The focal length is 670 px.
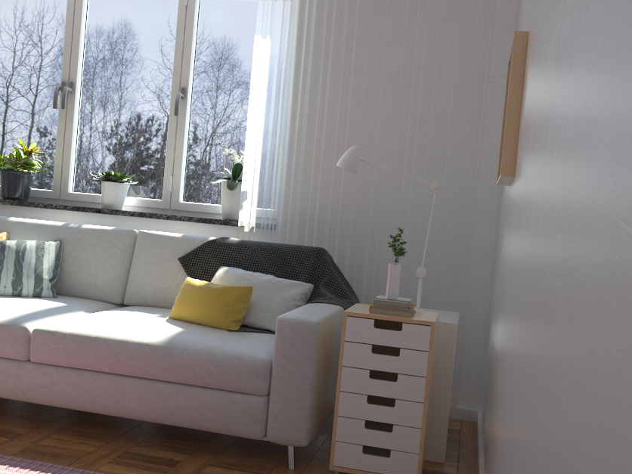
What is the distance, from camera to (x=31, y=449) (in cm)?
261

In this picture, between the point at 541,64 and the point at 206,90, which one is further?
the point at 206,90

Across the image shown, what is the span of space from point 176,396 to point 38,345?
639 mm

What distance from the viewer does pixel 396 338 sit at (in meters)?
2.50

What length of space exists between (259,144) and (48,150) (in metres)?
1.56

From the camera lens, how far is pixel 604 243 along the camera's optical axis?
652mm

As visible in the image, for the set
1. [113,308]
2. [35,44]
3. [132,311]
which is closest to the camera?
[132,311]

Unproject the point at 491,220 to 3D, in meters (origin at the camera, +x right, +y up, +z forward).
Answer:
(0.92, 0.09, 3.49)

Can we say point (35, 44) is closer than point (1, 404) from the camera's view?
No

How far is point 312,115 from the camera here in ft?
11.9

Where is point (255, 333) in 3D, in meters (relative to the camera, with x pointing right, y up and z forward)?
(-0.26, -0.42, 2.95)

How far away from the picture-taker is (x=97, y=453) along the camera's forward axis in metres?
2.62

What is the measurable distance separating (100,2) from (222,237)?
176 cm

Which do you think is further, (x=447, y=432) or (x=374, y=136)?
(x=374, y=136)

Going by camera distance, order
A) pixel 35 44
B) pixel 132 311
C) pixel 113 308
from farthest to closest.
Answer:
pixel 35 44 → pixel 113 308 → pixel 132 311

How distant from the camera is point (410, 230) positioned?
11.6 ft

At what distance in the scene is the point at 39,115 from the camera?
4.39 meters

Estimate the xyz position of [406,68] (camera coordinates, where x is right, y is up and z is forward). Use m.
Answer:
(0.47, 0.88, 3.50)

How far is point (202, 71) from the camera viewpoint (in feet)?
13.6

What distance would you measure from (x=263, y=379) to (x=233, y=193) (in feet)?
5.01

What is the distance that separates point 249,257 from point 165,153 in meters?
1.16

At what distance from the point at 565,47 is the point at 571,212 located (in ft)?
1.37

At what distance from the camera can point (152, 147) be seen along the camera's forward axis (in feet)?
13.8
